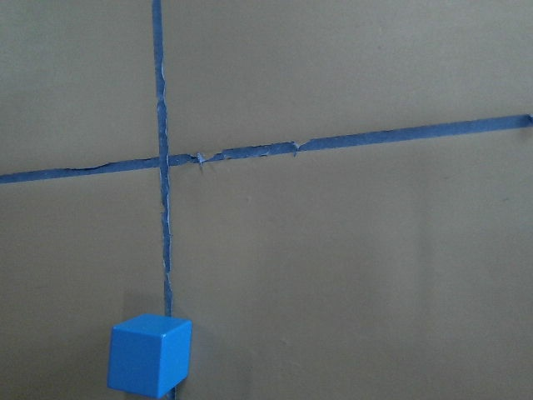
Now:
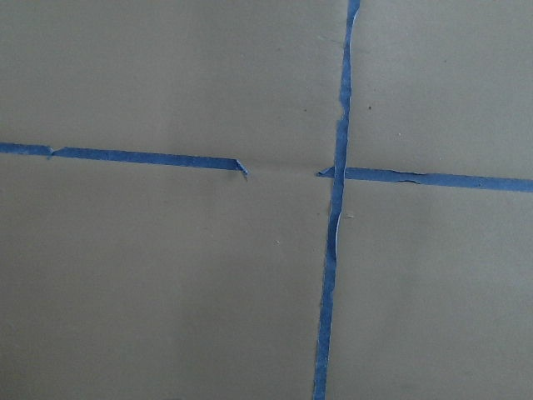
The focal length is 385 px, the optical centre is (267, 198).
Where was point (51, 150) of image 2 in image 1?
[296, 145]
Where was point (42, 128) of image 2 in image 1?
[280, 124]
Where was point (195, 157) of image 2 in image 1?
[473, 122]
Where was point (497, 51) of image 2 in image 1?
out of view
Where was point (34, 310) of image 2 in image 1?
[311, 322]
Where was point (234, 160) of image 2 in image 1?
[526, 115]
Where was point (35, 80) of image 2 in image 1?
[262, 75]
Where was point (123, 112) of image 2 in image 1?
[373, 89]
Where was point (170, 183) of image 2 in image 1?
[448, 156]
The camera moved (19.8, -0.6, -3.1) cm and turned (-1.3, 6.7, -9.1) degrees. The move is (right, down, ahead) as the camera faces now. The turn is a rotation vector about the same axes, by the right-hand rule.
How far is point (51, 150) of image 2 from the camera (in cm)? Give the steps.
Match in image 1: (296, 145)
Lens distortion: small
With the camera's turn undone = (296, 145) rotated by (1.3, -6.7, 9.1) degrees = (260, 138)
Disparity in x = 260 - 51 = 209 px
Pixels from centre = 260 - 267 = -7 px
Depth = (focal length * move right - pixels from centre * move ahead) / disparity = (385 * 19.8 - (-7) * (-3.1)) / 209 = (7623 - 21.7) / 209 = 7601.3 / 209 = 36.4 cm
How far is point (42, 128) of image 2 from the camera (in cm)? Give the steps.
Match in image 1: (280, 124)
Lens distortion: small
With the camera's turn undone = (280, 124) rotated by (1.3, -6.7, 9.1) degrees = (247, 114)
Disparity in x = 247 - 42 = 205 px
Pixels from centre = 247 - 267 = -20 px
Depth = (focal length * move right - pixels from centre * move ahead) / disparity = (385 * 19.8 - (-20) * (-3.1)) / 205 = (7623 - 62) / 205 = 7561 / 205 = 36.9 cm
